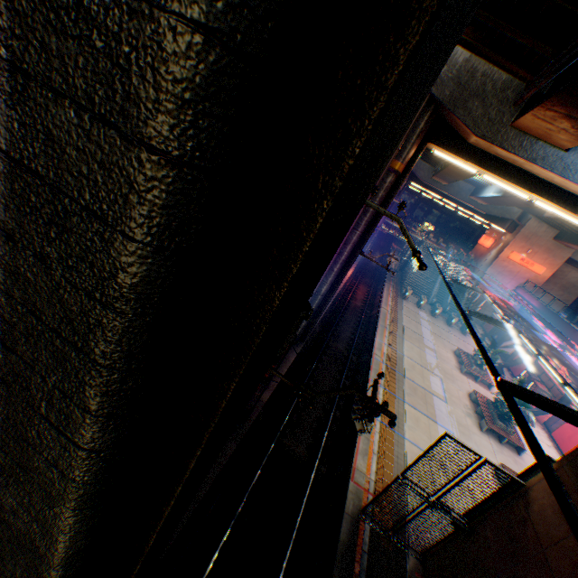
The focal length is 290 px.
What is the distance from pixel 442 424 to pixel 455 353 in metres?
12.5

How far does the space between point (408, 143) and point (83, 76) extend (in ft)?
45.8

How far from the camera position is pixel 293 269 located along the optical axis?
1.88 metres

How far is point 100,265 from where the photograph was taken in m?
1.36

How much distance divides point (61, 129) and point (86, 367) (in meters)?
1.20

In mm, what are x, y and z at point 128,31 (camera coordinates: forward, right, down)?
(987, -548, -881)

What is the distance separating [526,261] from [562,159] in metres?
34.6

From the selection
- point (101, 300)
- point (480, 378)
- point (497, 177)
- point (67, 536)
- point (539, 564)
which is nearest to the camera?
point (101, 300)

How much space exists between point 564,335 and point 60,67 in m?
36.7

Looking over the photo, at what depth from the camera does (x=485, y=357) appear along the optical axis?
10688 mm

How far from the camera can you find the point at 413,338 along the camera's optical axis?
87.8ft

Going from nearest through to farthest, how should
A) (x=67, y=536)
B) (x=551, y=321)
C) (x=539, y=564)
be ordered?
(x=67, y=536)
(x=539, y=564)
(x=551, y=321)

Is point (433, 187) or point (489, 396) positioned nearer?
point (489, 396)

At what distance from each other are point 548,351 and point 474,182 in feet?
87.1

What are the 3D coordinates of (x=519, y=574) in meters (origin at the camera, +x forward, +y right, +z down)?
(7.13, 5.69, 7.05)

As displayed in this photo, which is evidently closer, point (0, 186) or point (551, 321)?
point (0, 186)

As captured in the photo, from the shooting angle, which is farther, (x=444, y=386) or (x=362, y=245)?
(x=444, y=386)

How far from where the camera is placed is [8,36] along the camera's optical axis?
1169 mm

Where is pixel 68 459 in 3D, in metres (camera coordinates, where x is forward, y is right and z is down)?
(2.02, -1.54, 1.19)

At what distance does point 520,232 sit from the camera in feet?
123

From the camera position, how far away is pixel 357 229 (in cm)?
1434

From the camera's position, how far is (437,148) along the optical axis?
13047 mm

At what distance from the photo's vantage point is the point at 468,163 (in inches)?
500
